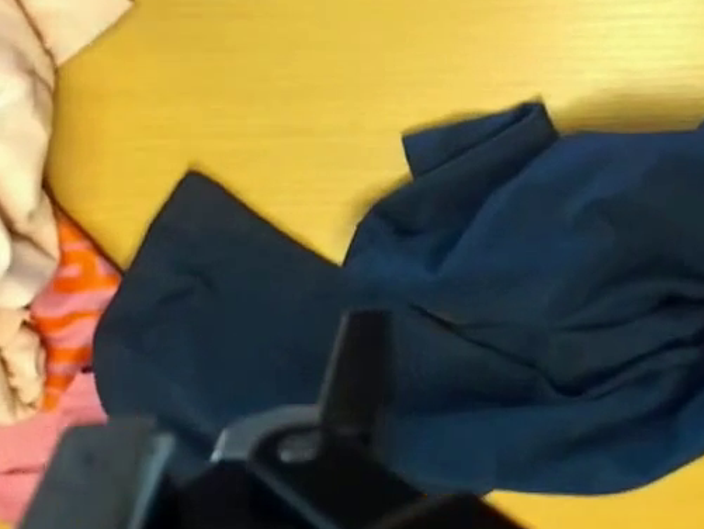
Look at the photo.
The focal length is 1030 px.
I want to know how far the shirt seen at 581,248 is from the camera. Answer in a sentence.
The range from the camera to the shirt seen at 581,248 is 504 millimetres.
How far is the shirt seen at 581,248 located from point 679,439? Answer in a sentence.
In the real scene, the shirt seen at 581,248 and point 679,439 are separated by 116 millimetres, point to point.
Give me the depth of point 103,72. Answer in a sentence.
The distance between the camera and point 103,72 comes out to 534 millimetres.
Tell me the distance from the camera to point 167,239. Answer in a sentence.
Point 167,239 has a depth from the camera of 566 millimetres.
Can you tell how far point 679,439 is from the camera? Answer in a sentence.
The camera is separated from point 679,439 by 523 millimetres.
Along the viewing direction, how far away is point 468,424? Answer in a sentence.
The z-distance from the camera to point 468,424 is 557 millimetres.
